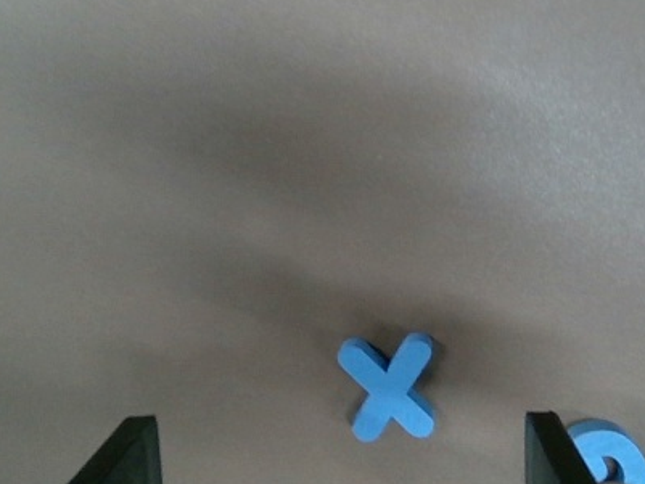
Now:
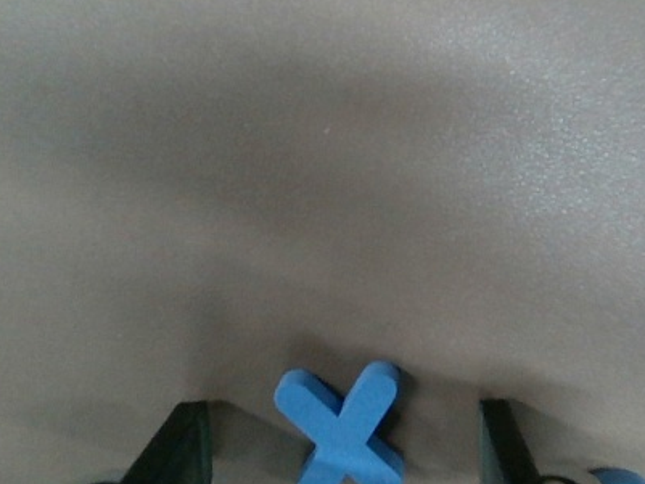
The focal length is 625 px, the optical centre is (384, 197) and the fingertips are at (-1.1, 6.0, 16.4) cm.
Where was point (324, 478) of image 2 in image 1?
[374, 419]
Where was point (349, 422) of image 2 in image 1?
[394, 377]
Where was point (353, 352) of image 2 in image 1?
[392, 317]
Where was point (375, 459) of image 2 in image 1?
[414, 406]
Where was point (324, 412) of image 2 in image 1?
[374, 369]
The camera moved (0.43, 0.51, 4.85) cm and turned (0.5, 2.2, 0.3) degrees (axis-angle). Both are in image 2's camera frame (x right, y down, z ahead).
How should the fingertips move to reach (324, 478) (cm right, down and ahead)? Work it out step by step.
Same point in image 1: (374, 419)
Lens distortion: small
Without the rotation = (374, 419) rotated by (-0.5, -2.2, -0.3) degrees = (351, 426)
Shift in y = 426 - 478 = -52 px
Pixels from centre = 426 - 197 = 229 px
Depth = (focal length · move down - pixels from centre · move ahead) / shift = (625 · 0.51 - 229 · 4.85) / (-52) = (318.75 - 1110.65) / (-52) = -791.9 / (-52) = 15.2 cm
Right of the camera = (x - centre x) · depth / focal length = (324 - 384) · 15.2 / 625 = -1.5 cm
Down from the camera = (y - centre y) · depth / focal length = (478 - 197) · 15.2 / 625 = 6.8 cm
From the fingertips = (right, down, depth) - fingertips = (-1.5, 6.8, 15.2) - (-1.1, 6.0, 16.4) = (-0.4, 0.8, -1.2) cm
Would the fingertips close on that exact spot? yes
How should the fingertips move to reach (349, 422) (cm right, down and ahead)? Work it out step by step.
Same point in image 1: (394, 377)
Lens distortion: small
Without the rotation = (394, 377) rotated by (-0.5, -2.2, -0.3) degrees = (371, 383)
Shift in y = 383 - 422 = -39 px
Pixels from centre = 383 - 197 = 186 px
Depth = (focal length · move down - pixels from centre · move ahead) / shift = (625 · 0.51 - 186 · 4.85) / (-39) = (318.75 - 902.1) / (-39) = -583.35 / (-39) = 15.0 cm
Right of the camera = (x - centre x) · depth / focal length = (349 - 384) · 15.0 / 625 = -0.8 cm
Down from the camera = (y - centre y) · depth / focal length = (422 - 197) · 15.0 / 625 = 5.4 cm
From the fingertips = (right, down, depth) - fingertips = (-0.8, 5.4, 15.0) - (-1.1, 6.0, 16.4) = (0.3, -0.6, -1.4) cm
Would the fingertips close on that exact spot? yes
